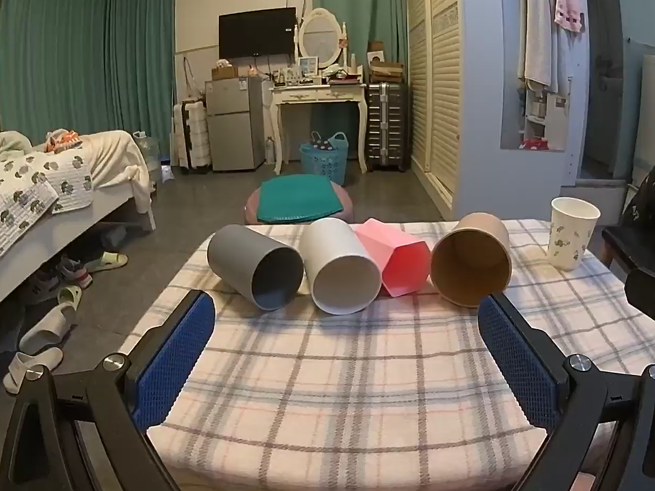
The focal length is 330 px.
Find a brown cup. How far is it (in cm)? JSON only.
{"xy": [469, 260], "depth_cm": 38.1}
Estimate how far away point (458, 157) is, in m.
1.42
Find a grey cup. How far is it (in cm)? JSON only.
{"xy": [232, 249], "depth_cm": 32.6}
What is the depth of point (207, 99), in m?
2.48
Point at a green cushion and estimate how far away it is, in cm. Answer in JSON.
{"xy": [291, 199], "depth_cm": 75.5}
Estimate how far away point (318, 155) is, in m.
2.10
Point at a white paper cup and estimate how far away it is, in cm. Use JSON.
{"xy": [575, 218], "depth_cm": 32.2}
